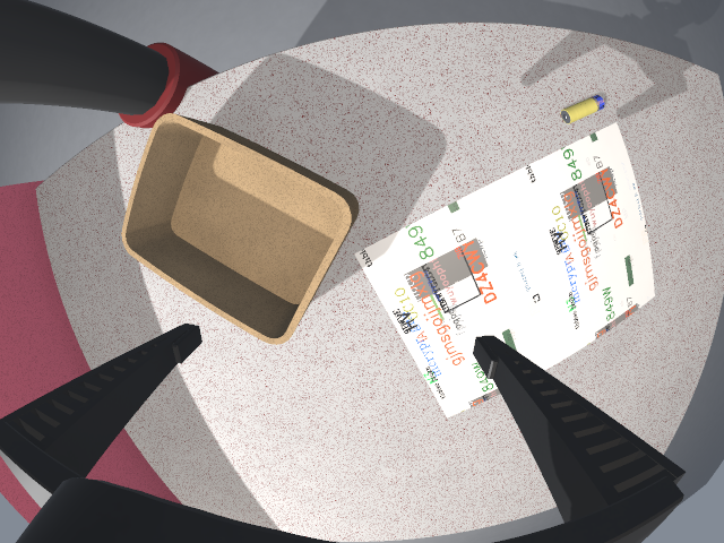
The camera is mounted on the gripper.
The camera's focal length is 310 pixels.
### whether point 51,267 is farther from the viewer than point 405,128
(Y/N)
Y.

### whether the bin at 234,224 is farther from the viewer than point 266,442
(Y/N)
N.

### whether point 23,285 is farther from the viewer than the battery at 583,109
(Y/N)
Y.

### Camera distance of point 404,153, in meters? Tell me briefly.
Somewhere near 0.235 m.

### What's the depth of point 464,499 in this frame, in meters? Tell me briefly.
0.357 m or so.

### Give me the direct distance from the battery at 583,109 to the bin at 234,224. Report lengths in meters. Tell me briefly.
About 0.332 m apart.

